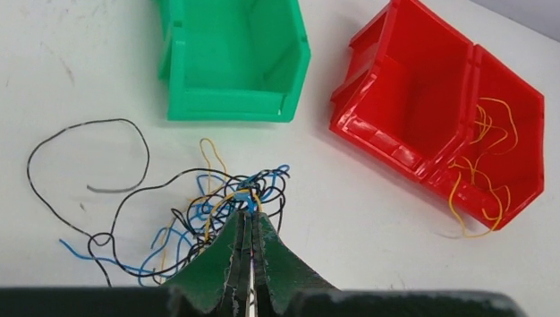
range to the surface at (4, 212) ... 26.9cm
the surface at (217, 55)/the surface at (55, 280) closer to camera ... The surface at (55, 280)
the surface at (72, 147) range from camera ... 30.6cm
